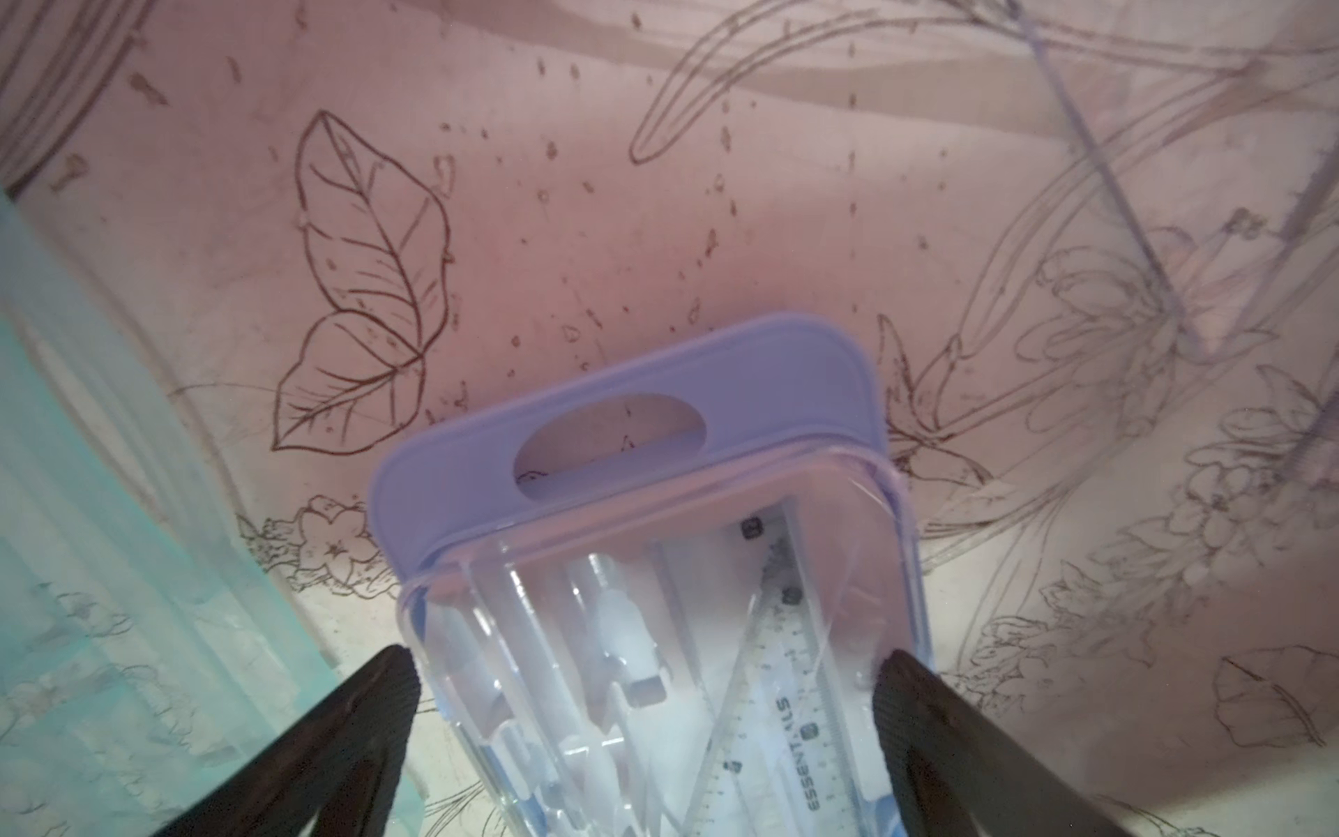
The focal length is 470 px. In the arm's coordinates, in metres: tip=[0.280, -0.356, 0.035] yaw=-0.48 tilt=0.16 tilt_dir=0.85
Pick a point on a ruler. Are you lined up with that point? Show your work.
Ruler: at (774, 777)
Spot straight below the gripper: (645, 596)
Gap right in the image ≈ 0.030 m
Gap up in the image ≈ -0.036 m
Image right, in the arm's axes = (cos(yaw), sin(yaw)) = (cos(-0.48), sin(-0.48)) = (0.887, -0.462)
Image up, in the arm's axes = (-sin(yaw), cos(yaw)) = (0.462, 0.887)
Move = gap right × image right + gap up × image up = 0.030 × (0.887, -0.462) + (-0.036) × (0.462, 0.887) = (0.010, -0.046) m
Target = tip + move = (0.280, -0.356) + (0.010, -0.046) = (0.290, -0.402) m
Distance to move = √(0.010² + (-0.046)²) = 0.047 m
Lined up (within 0.02 m)? 0.047 ≥ 0.02, so no
